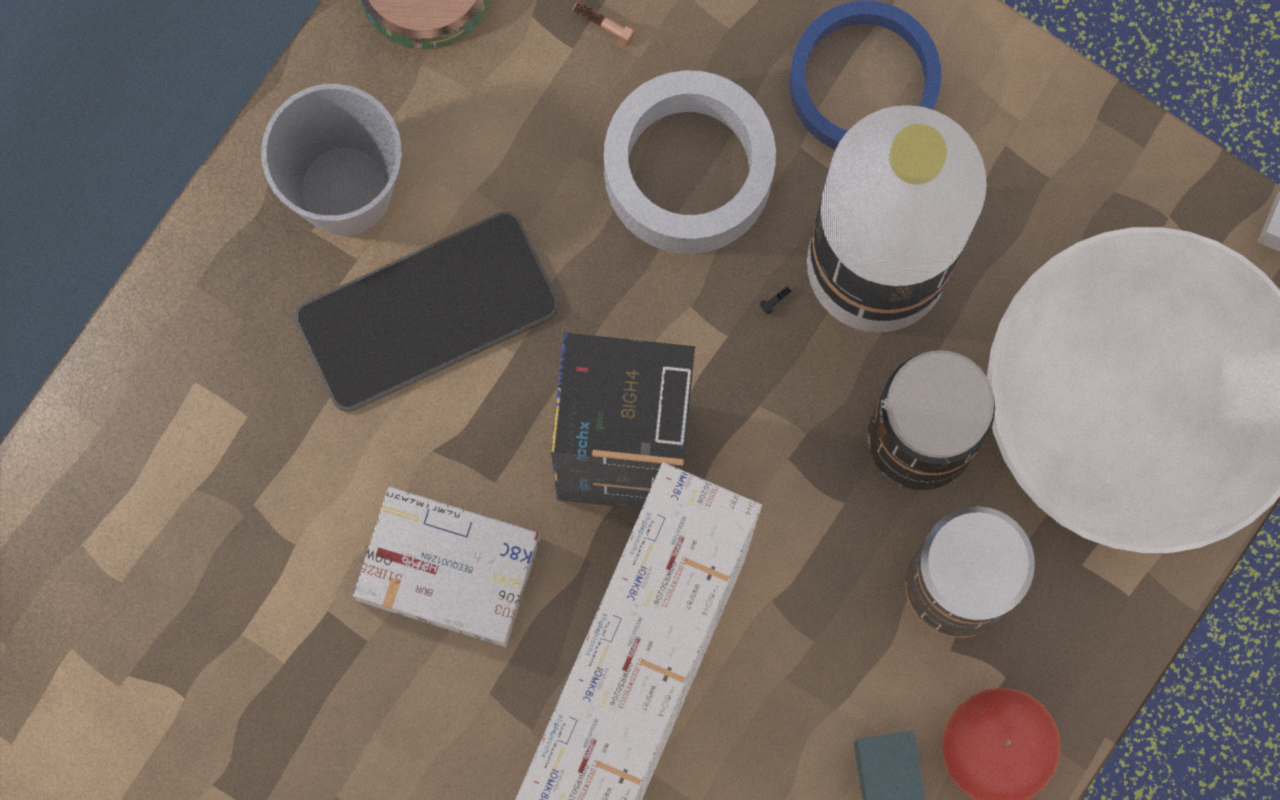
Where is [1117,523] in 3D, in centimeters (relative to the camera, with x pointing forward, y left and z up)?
(220.2, -28.9, -7.5)

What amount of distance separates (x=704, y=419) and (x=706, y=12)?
0.846 feet

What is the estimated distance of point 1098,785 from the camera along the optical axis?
310.8cm

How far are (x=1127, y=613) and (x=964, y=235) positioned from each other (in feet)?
1.057

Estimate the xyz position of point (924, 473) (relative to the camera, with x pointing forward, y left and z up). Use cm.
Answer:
(215.5, -16.9, -4.4)

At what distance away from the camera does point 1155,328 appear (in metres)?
2.243

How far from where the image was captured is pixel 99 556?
222.4cm

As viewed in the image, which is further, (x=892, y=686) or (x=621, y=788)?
(x=892, y=686)

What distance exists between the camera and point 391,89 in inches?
89.38

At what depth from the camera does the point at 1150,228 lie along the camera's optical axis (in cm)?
218.1

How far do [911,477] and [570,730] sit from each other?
0.346 metres

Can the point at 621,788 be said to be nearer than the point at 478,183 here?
Yes

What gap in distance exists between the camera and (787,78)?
2.273 meters

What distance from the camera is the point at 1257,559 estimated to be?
3139mm

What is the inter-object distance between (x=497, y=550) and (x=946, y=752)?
296mm

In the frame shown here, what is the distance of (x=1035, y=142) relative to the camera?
226.8cm

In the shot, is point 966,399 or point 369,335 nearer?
point 966,399
